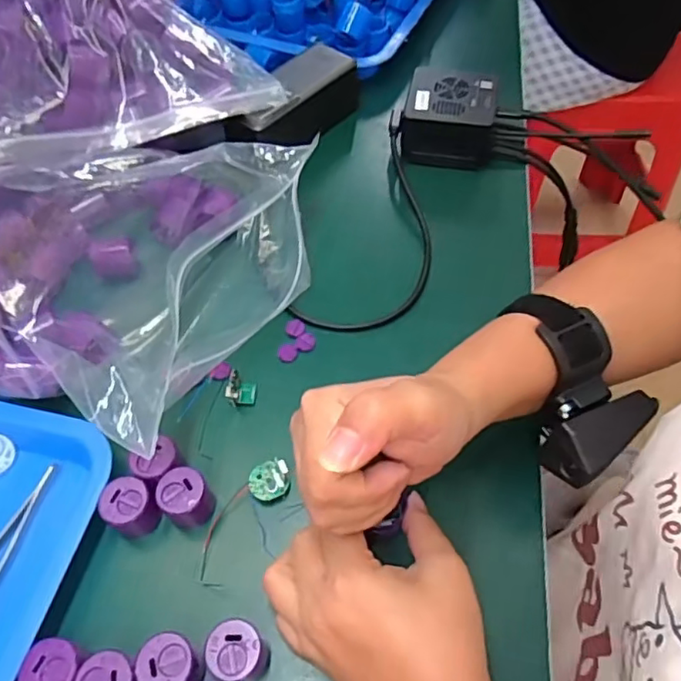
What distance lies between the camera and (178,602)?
345 mm

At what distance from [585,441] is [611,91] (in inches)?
35.61

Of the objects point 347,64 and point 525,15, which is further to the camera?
point 525,15

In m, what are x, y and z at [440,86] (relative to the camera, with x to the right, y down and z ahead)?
(0.088, -0.223, 0.529)

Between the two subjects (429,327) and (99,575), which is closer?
(99,575)

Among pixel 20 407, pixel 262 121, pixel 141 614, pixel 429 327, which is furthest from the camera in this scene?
pixel 262 121

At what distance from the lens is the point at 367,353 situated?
437 mm

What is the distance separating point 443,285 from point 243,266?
0.158 metres

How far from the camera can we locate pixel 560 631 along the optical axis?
366 mm

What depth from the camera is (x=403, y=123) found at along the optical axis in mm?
517

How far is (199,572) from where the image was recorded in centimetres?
35.5

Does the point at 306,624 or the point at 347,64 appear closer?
the point at 306,624

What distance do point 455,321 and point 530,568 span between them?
0.180 meters

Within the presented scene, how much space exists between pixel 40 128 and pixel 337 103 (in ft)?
0.916

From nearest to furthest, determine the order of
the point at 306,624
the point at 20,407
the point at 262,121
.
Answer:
the point at 306,624 → the point at 20,407 → the point at 262,121

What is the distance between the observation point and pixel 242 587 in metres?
0.347

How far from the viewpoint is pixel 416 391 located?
0.825ft

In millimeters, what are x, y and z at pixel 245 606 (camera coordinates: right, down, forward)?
(-54, 151, 341)

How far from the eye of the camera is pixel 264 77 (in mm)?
501

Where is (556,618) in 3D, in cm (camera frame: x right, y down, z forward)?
(13.5, 17.3, 37.5)

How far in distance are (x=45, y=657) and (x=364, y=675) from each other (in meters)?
0.164

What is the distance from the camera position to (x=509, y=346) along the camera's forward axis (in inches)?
12.45

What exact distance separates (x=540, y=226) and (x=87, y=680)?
118.0 cm
